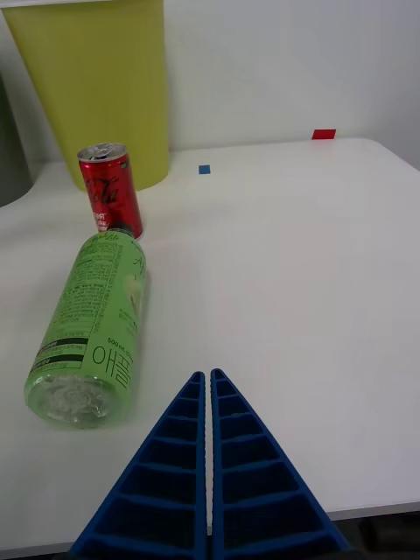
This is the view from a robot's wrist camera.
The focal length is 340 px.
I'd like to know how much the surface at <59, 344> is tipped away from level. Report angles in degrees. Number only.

11

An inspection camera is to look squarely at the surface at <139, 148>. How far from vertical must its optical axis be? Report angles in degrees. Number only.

87

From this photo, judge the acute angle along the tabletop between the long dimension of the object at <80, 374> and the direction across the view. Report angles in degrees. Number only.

89

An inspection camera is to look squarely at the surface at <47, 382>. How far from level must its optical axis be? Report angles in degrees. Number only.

5

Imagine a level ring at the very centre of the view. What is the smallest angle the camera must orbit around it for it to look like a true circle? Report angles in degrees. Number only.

50

